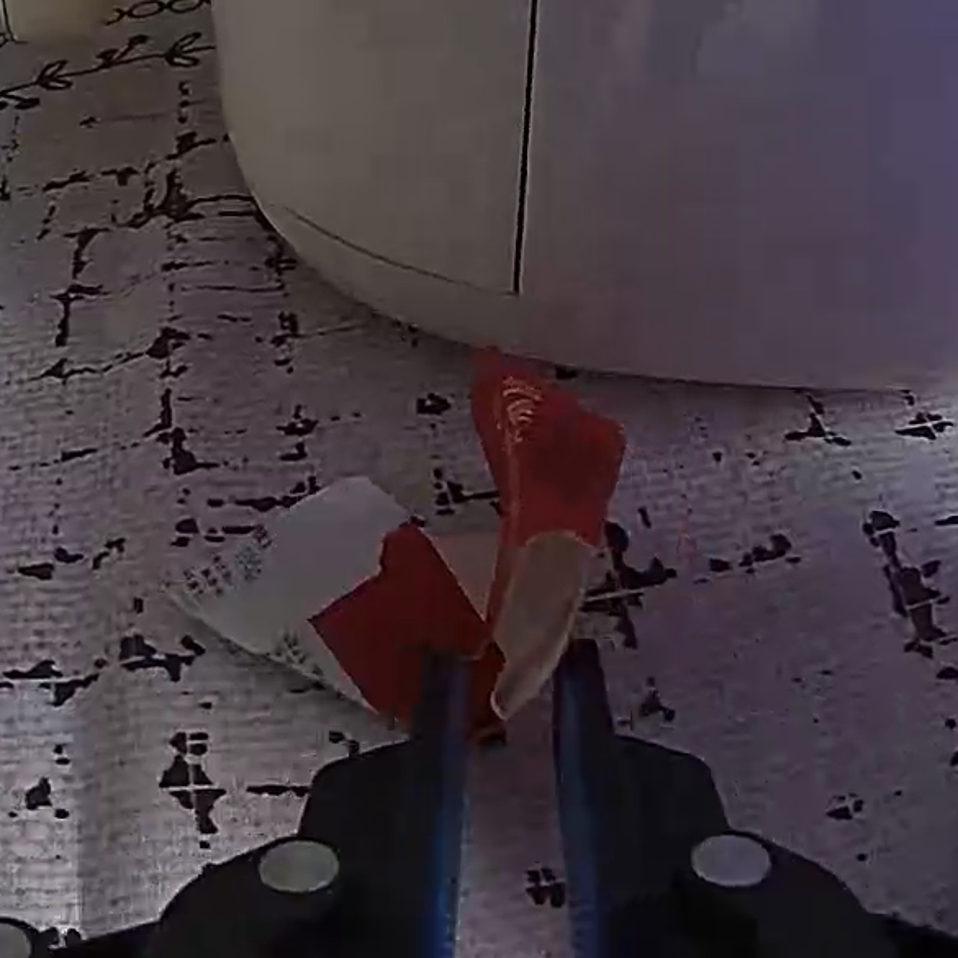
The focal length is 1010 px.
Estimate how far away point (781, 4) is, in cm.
10.8
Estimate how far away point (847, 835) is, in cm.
12.5
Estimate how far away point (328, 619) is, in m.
0.14
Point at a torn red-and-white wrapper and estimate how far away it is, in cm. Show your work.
Position in the image: (349, 593)
Endpoints: (304, 675), (623, 441)
Apparent size = sqrt((623 - 304)^2 + (675 - 441)^2) = 396 px
Physical size ≈ 5.5 cm
Depth = focal length * physical size / apparent size = 1010 * 5.5 / 396 = 14.0 cm
